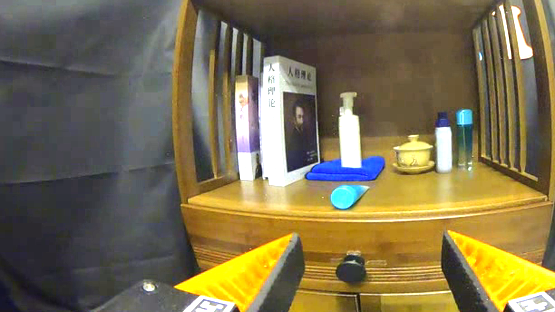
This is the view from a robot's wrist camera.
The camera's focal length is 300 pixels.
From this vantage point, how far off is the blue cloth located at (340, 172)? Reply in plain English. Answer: Its depth is about 56.6 centimeters.
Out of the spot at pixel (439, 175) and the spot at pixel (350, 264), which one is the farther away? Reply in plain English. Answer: That would be the spot at pixel (439, 175).
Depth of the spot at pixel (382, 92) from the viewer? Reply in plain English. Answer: Estimated at 65.4 centimeters.
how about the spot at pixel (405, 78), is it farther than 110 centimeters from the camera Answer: no
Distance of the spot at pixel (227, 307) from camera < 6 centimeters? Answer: no
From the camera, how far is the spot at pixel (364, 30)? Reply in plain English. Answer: I'd say 61.1 centimeters.
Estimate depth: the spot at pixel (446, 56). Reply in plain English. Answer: It's roughly 57.7 centimeters from the lens.
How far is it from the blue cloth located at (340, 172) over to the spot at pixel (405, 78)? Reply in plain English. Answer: roughly 30.9 centimeters
